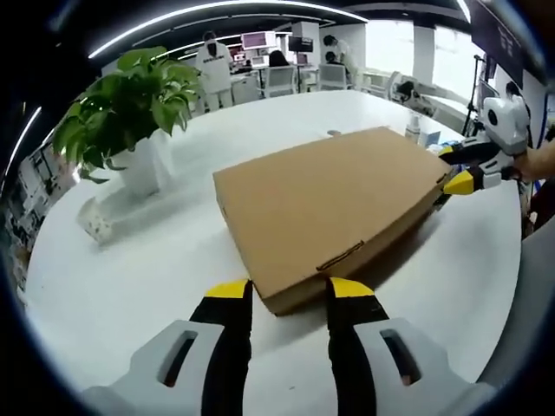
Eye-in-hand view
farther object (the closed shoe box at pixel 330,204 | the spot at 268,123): the spot at 268,123
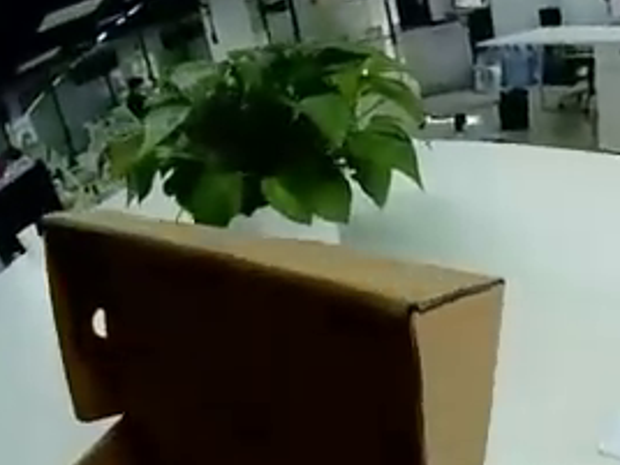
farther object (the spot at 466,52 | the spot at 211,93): the spot at 466,52
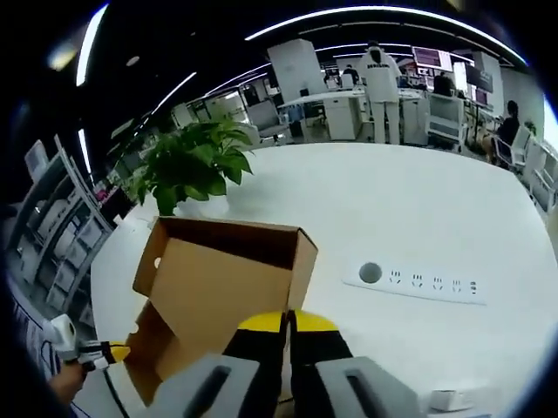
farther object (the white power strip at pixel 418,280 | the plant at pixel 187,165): the plant
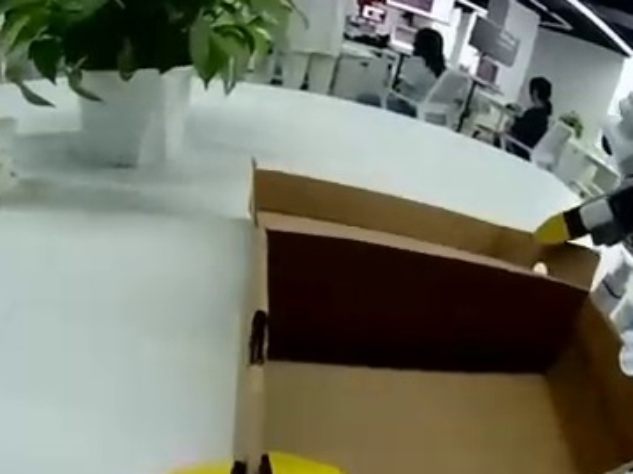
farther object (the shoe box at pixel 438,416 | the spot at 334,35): the spot at 334,35
